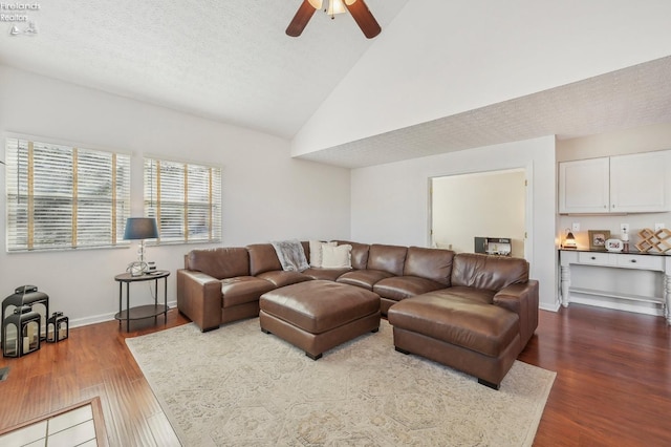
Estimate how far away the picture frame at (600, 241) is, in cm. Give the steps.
Edges: (588, 236), (610, 236)
Actual size ≈ 33.2 cm
Size in pixels = 610 − 588 = 22 px
Focal length ≈ 280 px
Depth = focal length × actual size / size in pixels = 280 × 33.2 / 22 = 422.5 cm
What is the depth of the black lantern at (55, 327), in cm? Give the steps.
Edges: (56, 311), (56, 342)
Actual size ≈ 31.7 cm
Size in pixels = 342 − 311 = 31 px
Depth = focal length × actual size / size in pixels = 280 × 31.7 / 31 = 286.3 cm
